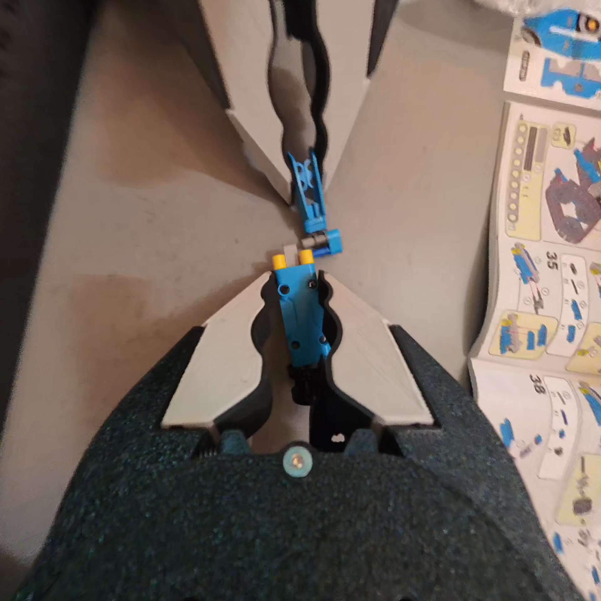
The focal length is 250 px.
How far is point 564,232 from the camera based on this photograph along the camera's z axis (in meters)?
0.17

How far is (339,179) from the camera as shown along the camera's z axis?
0.571 feet

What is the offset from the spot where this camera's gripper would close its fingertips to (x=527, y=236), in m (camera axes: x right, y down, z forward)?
(0.155, -0.029, 0.019)

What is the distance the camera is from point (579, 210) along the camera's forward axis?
17.7 cm

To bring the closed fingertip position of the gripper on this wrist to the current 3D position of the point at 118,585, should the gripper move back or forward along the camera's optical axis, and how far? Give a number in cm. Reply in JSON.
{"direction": "back", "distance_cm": 11.5}

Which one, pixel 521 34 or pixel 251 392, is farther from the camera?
pixel 521 34

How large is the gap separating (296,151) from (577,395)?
0.25 m

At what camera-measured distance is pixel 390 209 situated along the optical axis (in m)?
0.18

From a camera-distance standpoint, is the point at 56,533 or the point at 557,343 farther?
the point at 557,343

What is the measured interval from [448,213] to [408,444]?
0.17m

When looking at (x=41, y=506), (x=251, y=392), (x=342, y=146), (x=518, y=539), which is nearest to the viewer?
(x=518, y=539)

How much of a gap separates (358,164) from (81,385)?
23.6cm

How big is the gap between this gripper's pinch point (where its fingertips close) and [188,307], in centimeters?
7.8

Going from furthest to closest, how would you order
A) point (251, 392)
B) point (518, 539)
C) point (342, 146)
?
1. point (342, 146)
2. point (251, 392)
3. point (518, 539)

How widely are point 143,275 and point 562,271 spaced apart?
0.28 m

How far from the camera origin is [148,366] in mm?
166

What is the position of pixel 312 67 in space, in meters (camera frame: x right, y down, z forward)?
(0.006, -0.123, 0.132)

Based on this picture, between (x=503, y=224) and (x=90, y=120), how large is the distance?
284 millimetres

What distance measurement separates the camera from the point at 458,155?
0.585 ft

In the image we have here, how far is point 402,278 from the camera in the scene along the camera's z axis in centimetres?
17.6

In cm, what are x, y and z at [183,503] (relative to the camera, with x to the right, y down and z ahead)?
(-2.1, 3.7, 4.6)

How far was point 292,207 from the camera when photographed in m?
0.17

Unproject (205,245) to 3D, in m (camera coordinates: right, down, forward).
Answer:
(-0.063, -0.037, 0.169)

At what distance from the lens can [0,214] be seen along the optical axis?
0.15 metres

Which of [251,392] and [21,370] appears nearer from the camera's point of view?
[251,392]

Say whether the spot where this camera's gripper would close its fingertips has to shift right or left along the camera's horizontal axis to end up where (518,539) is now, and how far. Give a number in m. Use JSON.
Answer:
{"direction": "right", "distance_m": 0.039}

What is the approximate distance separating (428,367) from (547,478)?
185mm
